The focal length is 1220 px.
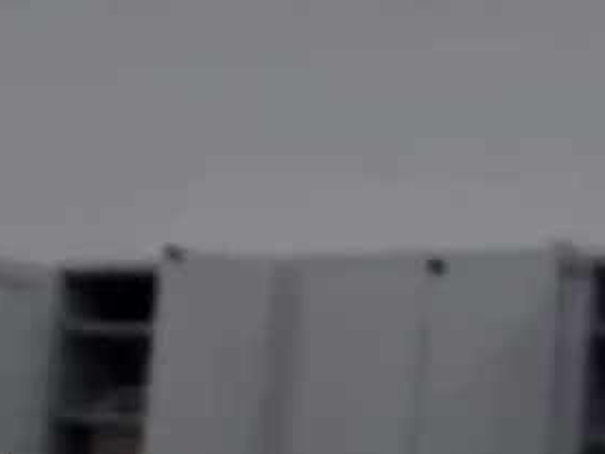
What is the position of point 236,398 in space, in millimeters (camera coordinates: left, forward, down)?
(217, 3913, 555)

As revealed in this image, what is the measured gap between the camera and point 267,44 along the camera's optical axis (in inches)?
180.03

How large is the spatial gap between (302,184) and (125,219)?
0.75m

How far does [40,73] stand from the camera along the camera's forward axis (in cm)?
501.3

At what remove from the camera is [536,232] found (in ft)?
13.17

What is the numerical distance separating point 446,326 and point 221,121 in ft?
4.27

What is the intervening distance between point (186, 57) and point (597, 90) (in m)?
1.62

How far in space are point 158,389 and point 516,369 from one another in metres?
1.11

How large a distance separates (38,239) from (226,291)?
3.947ft

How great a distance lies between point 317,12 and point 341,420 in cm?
157.8

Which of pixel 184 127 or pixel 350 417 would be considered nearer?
pixel 350 417

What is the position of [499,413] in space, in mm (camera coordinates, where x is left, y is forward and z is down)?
(-599, 3650, 572)

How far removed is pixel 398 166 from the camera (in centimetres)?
425.0

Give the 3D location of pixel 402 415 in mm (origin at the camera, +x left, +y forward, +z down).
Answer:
(-315, 3794, 597)

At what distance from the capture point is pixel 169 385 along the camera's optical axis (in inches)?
147.73

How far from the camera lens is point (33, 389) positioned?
4.38 meters

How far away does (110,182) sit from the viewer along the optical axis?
4.70m

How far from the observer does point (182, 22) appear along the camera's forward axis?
4.75 meters

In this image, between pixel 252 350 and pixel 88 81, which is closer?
pixel 252 350

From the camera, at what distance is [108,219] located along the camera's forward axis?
4667 mm
